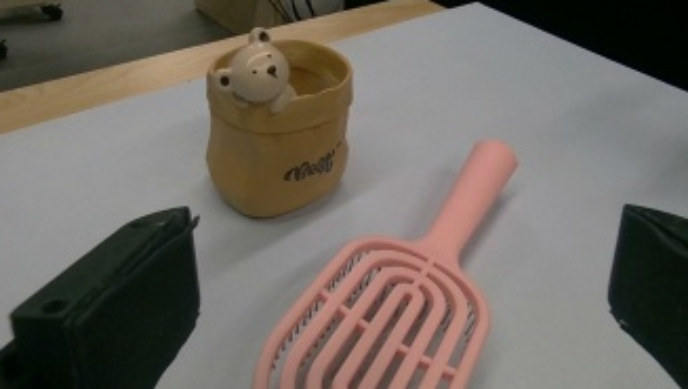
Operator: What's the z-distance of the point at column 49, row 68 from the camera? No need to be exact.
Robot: 153 cm
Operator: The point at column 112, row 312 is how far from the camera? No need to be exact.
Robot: 6 cm
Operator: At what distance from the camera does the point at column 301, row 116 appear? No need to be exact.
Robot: 23 cm
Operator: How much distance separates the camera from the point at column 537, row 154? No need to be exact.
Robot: 35 cm
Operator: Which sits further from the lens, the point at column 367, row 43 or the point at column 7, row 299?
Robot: the point at column 367, row 43
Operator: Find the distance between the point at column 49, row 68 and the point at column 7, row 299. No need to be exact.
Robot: 163 cm
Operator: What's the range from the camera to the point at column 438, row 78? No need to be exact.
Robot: 42 cm
